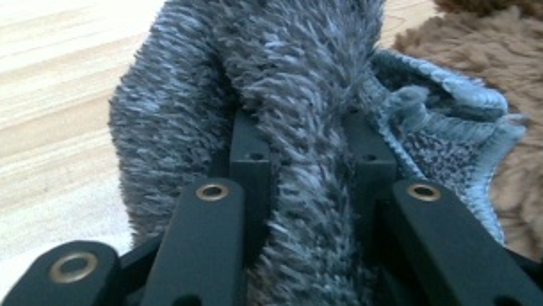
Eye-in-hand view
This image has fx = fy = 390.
how much further is the grey cloth at (296, 61) than the spot at pixel (424, 217) from the cam
Report lengths in inches. A rough figure will do. Answer in JSON.
=> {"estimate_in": 1}
So which is further, the spot at pixel (146, 249) or the spot at pixel (219, 127)? Answer in JSON.
=> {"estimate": "spot at pixel (219, 127)"}
How far does the camera sit from the spot at pixel (333, 162)? Report lengths in inches. A rough figure will do. Answer in JSON.
=> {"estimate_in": 3}
Is it the case that the spot at pixel (82, 95) lies farther from the camera than the spot at pixel (136, 193)? Answer in JSON.
=> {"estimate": true}
